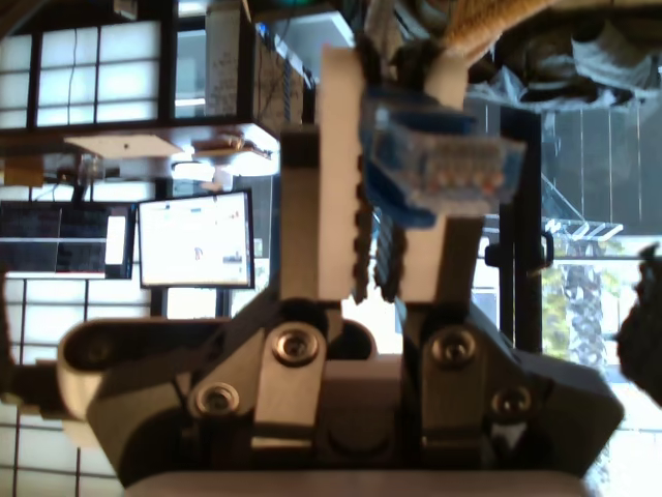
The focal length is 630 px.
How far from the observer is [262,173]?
6.696 ft

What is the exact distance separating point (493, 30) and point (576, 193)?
1.798 metres

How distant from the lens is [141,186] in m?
2.333

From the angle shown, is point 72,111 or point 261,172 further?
point 72,111

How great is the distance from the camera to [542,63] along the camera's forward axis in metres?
1.650

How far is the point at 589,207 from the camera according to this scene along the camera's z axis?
8.723ft

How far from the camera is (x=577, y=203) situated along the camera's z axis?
2662mm

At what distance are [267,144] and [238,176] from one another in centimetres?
38.1

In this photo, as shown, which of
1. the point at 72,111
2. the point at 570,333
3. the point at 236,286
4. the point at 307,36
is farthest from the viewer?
the point at 570,333

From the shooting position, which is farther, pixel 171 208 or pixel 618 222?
pixel 618 222

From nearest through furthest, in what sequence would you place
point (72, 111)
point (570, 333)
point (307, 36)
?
point (307, 36)
point (72, 111)
point (570, 333)

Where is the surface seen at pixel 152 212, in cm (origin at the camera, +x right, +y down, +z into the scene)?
(-59.8, -13.6, 214.4)

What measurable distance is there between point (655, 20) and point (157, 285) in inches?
63.97

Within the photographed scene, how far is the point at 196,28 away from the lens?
2.470m

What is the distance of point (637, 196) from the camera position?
8.640 ft

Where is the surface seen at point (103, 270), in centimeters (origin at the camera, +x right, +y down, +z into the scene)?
(-77.5, 6.2, 218.5)

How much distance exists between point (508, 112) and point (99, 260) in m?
1.495

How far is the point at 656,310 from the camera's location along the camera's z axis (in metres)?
0.123

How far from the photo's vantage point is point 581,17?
5.210 ft

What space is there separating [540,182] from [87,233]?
1575 mm

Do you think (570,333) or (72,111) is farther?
(570,333)

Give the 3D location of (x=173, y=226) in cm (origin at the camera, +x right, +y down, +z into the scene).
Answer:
(-51.4, -8.8, 208.7)

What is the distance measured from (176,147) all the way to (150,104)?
2.061 ft
